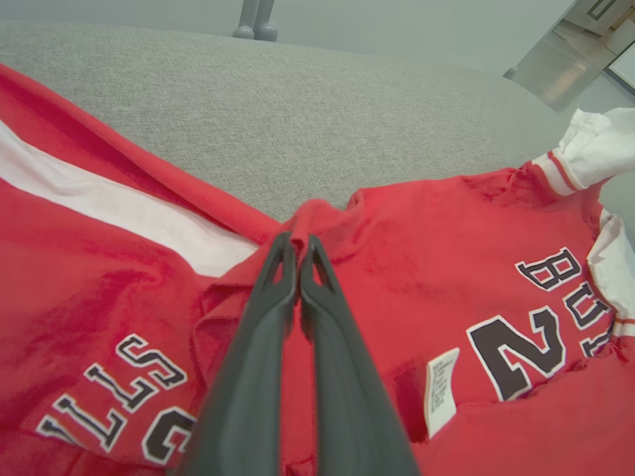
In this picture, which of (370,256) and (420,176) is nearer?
(370,256)

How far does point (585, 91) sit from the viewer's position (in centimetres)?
245.2

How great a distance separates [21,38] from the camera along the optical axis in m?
0.184

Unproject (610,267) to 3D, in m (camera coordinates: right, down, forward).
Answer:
(0.233, 0.023, 0.272)

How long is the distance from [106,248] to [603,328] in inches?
12.66

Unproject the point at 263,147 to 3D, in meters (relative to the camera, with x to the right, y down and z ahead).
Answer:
(-0.035, -0.059, 0.204)

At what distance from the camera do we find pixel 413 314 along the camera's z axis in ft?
0.588

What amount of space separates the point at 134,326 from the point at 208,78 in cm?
19.4

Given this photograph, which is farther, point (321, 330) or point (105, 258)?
point (105, 258)

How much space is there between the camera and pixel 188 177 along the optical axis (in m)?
0.151

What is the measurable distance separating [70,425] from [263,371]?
75 mm

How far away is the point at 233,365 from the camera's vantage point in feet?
0.201

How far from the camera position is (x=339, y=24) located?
2.191ft

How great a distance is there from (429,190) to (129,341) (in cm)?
20.8

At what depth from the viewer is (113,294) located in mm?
108

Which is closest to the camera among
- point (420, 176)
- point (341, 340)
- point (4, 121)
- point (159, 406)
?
point (341, 340)

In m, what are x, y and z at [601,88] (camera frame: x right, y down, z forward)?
(2.300, -1.210, 2.696)

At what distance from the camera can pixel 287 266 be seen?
0.293ft

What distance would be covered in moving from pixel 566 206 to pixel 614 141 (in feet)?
0.206

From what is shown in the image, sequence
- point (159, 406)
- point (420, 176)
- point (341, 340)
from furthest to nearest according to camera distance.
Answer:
point (420, 176)
point (159, 406)
point (341, 340)

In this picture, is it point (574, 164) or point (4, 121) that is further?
point (574, 164)

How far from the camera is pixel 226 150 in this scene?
0.624 ft

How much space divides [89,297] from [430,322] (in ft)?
0.529
